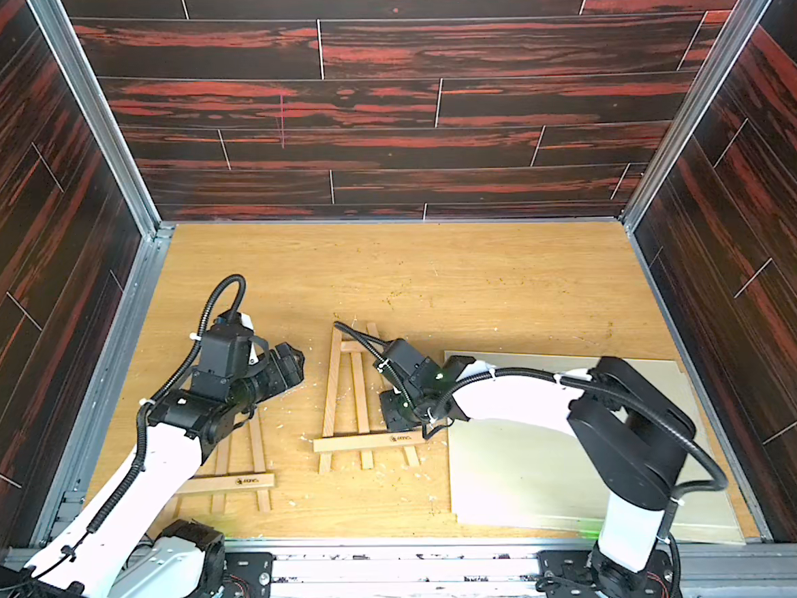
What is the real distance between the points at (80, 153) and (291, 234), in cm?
46.3
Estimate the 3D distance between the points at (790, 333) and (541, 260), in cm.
46.3
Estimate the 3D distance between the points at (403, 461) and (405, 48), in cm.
73.2
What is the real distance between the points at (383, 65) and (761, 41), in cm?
64.1
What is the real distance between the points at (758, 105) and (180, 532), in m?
1.121
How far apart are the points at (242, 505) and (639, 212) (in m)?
1.084
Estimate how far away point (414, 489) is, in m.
0.838
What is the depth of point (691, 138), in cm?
102.9
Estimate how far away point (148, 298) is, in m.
1.103
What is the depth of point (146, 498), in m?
0.486
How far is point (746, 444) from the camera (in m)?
0.884
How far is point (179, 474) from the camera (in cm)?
53.4
